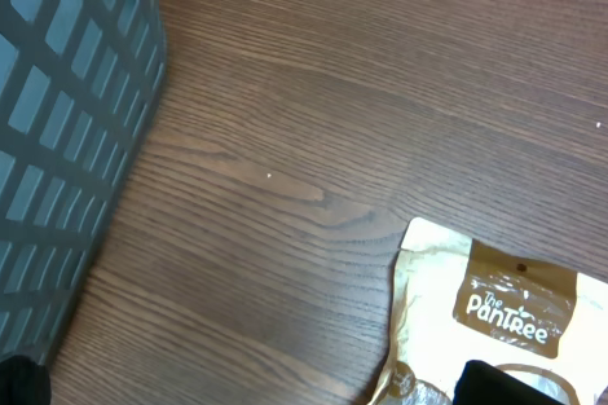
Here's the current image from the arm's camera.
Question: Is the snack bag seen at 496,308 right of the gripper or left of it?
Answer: Right for the snack bag seen at 496,308.

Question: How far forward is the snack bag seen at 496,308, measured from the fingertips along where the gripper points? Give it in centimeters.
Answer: 15.4 cm from the fingertips.

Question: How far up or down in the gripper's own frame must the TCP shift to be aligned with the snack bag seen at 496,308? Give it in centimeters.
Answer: It's 9.3 cm down.

